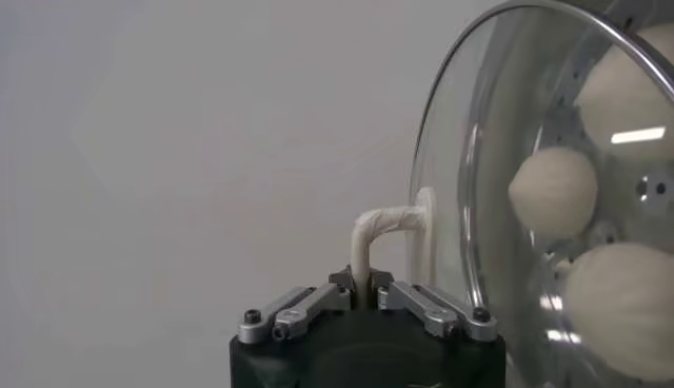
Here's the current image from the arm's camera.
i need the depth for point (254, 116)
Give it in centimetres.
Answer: 53.0 centimetres
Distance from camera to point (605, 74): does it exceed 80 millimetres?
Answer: yes
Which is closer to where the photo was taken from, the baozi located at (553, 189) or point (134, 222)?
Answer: the baozi located at (553, 189)
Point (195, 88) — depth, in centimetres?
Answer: 52.1 centimetres
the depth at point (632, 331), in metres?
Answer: 0.188 metres
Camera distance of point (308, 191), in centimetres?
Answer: 53.7 centimetres
